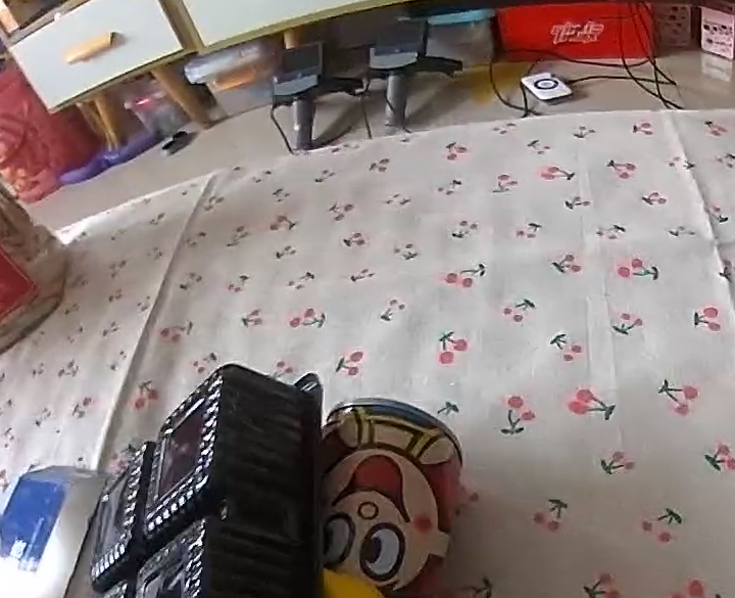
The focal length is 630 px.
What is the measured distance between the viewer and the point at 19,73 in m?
1.21

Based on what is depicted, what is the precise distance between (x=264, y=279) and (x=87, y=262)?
0.553ft

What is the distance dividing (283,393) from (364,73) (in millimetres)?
988

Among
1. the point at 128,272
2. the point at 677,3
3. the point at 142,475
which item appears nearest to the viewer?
the point at 142,475

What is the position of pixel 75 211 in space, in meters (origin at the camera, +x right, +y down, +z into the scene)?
(-0.648, -0.234, 1.309)

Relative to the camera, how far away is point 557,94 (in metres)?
0.99

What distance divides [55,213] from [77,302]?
1115 millimetres

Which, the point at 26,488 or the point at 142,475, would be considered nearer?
the point at 142,475

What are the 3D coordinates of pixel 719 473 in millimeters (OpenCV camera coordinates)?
(126, 57, 195)

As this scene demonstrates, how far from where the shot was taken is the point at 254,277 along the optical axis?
1.142 feet

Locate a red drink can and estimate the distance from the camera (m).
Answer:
(388, 526), 0.174 m

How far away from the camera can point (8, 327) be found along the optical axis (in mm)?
391

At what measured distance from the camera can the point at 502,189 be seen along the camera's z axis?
33.6cm

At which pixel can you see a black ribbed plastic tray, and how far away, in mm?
(224, 556), 146 mm

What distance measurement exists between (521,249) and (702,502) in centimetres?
15.0

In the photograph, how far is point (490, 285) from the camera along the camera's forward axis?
28.9cm

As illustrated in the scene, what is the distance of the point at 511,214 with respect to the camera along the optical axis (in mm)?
320

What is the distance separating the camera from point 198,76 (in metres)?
1.21
